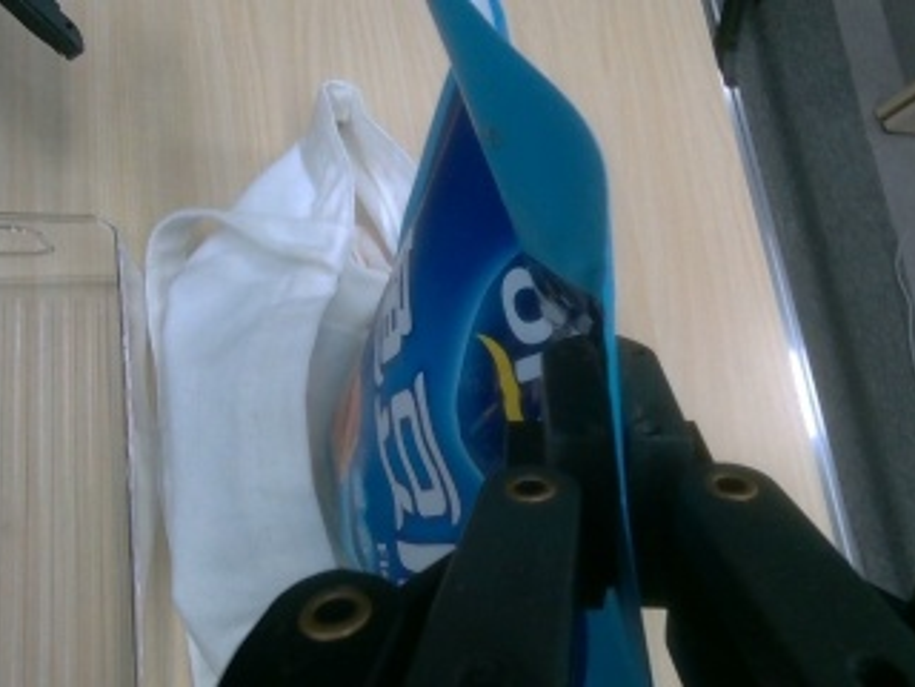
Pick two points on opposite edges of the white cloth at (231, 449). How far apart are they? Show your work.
Actual size ≈ 26.6 cm
Edge pixels: (191, 646), (294, 144)
Size in the image = √((294 - 191)² + (646 - 144)²) = 512 px
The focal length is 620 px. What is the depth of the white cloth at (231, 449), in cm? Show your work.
Depth = focal length × actual size / size in the image = 620 × 26.6 / 512 = 32.2 cm
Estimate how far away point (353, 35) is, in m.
0.432
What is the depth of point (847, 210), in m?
1.321
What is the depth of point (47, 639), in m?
0.292
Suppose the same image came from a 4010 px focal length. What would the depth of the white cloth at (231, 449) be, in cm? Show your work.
Depth = focal length × actual size / size in the image = 4010 × 26.6 / 512 = 208.3 cm
